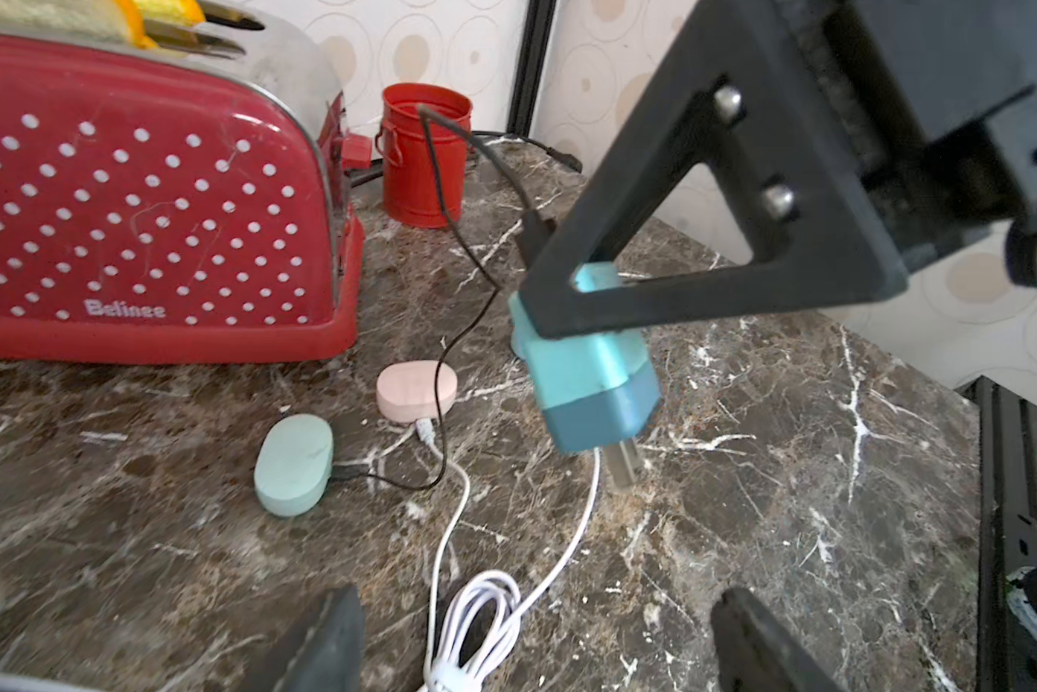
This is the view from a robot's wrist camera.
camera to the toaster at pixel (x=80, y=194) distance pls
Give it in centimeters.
27.7 cm
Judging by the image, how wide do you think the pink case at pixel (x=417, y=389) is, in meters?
0.059 m
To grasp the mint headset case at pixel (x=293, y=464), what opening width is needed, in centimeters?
4.4 cm
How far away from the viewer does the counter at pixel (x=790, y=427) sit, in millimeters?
466 mm
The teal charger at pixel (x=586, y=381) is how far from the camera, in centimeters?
13.2 cm
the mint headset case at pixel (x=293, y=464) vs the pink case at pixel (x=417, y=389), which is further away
The pink case
